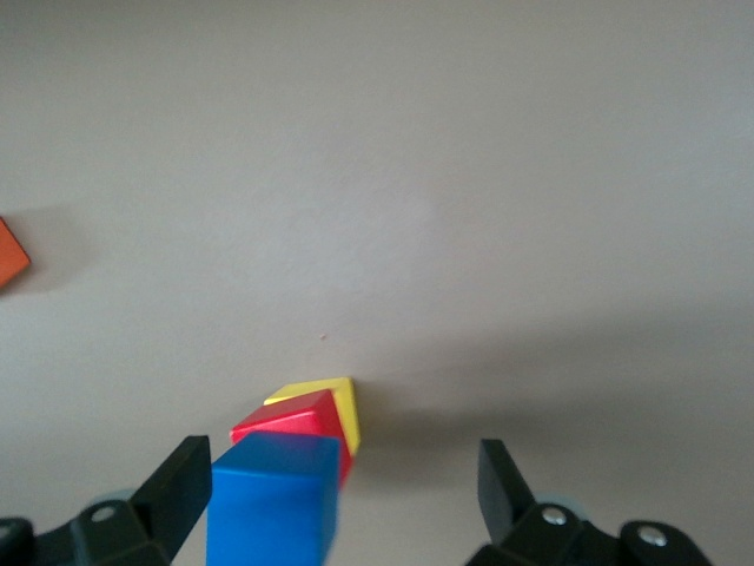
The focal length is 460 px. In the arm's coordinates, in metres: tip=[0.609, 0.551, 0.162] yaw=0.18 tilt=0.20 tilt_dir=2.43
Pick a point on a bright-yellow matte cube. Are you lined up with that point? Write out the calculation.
Bright-yellow matte cube: at (342, 405)
Going straight down, the gripper lands at: (392, 376)
Gap right in the image ≈ -0.030 m
Gap up in the image ≈ -0.012 m
Image right, in the arm's axes = (cos(yaw), sin(yaw)) = (cos(0.18), sin(0.18)) = (0.984, 0.179)
Image up, in the arm's axes = (-sin(yaw), cos(yaw)) = (-0.179, 0.984)
Move = gap right × image right + gap up × image up = -0.030 × (0.984, 0.179) + (-0.012) × (-0.179, 0.984) = (-0.027, -0.017) m
New position = tip + move = (0.609, 0.551) + (-0.027, -0.017) = (0.582, 0.534) m
Length of the move = √((-0.027)² + (-0.017)²) = 0.032 m
Lined up (within 0.02 m)? 0.032 ≥ 0.02, so no
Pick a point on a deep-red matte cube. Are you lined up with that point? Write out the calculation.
Deep-red matte cube: at (292, 421)
Going straight down, the gripper lands at: (392, 376)
Gap right in the image ≈ -0.042 m
Gap up in the image ≈ -0.006 m
Image right, in the arm's axes = (cos(yaw), sin(yaw)) = (cos(0.18), sin(0.18)) = (0.984, 0.179)
Image up, in the arm's axes = (-sin(yaw), cos(yaw)) = (-0.179, 0.984)
Move = gap right × image right + gap up × image up = -0.042 × (0.984, 0.179) + (-0.006) × (-0.179, 0.984) = (-0.040, -0.013) m
New position = tip + move = (0.609, 0.551) + (-0.040, -0.013) = (0.569, 0.538) m
Length of the move = √((-0.040)² + (-0.013)²) = 0.042 m
Lined up (within 0.02 m)? 0.042 ≥ 0.02, so no
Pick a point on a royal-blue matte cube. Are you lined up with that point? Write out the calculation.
Royal-blue matte cube: at (272, 498)
Going straight down, the gripper lands at: (392, 376)
Gap right in the image ≈ -0.034 m
Gap up in the image ≈ -0.022 m
Image right, in the arm's axes = (cos(yaw), sin(yaw)) = (cos(0.18), sin(0.18)) = (0.984, 0.179)
Image up, in the arm's axes = (-sin(yaw), cos(yaw)) = (-0.179, 0.984)
Move = gap right × image right + gap up × image up = -0.034 × (0.984, 0.179) + (-0.022) × (-0.179, 0.984) = (-0.030, -0.028) m
New position = tip + move = (0.609, 0.551) + (-0.030, -0.028) = (0.579, 0.523) m
Length of the move = √((-0.030)² + (-0.028)²) = 0.041 m
Lined up (within 0.02 m)? 0.041 ≥ 0.02, so no
